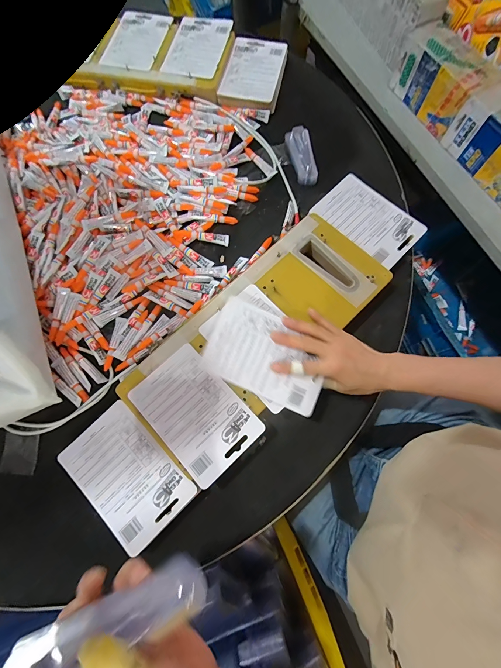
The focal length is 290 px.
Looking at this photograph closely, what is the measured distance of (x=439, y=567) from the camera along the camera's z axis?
7.55 inches

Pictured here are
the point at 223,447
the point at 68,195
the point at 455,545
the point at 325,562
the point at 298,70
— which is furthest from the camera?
the point at 298,70

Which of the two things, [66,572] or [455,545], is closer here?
[455,545]

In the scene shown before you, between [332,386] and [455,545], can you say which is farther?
[332,386]

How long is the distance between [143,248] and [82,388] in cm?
24.2

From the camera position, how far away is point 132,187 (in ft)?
1.737

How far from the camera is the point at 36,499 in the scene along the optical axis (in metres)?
0.413

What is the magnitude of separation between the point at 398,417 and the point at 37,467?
0.551 m

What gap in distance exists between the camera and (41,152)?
1.866 feet

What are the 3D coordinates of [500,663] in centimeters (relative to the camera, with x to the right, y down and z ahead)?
(12.5, 16.5, 14.7)

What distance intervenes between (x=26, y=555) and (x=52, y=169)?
63.5 centimetres

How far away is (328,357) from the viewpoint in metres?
0.388

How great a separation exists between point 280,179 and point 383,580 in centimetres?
57.7

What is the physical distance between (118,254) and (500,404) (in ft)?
1.870

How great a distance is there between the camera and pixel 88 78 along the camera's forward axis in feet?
2.051

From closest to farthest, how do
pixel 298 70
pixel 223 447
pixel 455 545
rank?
1. pixel 455 545
2. pixel 223 447
3. pixel 298 70

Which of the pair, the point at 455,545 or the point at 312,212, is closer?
the point at 455,545

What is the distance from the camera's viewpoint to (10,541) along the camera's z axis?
401 millimetres

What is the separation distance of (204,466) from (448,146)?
0.710 meters

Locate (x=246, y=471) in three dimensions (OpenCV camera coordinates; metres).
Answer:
(-0.006, 0.192, 0.413)

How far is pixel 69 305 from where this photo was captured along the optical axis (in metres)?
0.475

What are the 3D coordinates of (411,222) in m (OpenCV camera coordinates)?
(0.269, -0.186, 0.491)

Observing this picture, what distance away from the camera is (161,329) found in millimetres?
461
